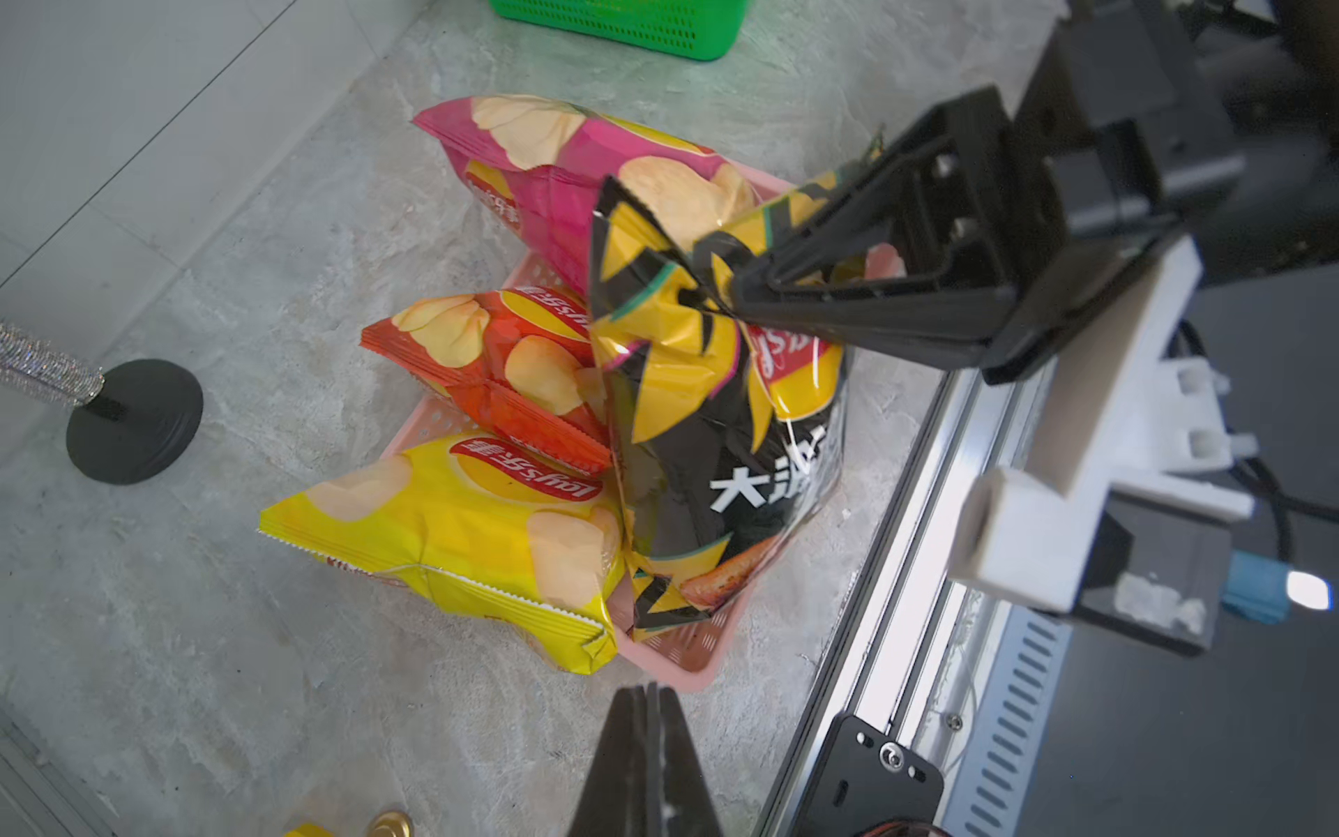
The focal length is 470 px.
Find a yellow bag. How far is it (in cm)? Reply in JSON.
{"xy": [467, 521], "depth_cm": 20.0}
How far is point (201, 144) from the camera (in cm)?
47.8
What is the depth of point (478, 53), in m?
0.555
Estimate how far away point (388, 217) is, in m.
0.488
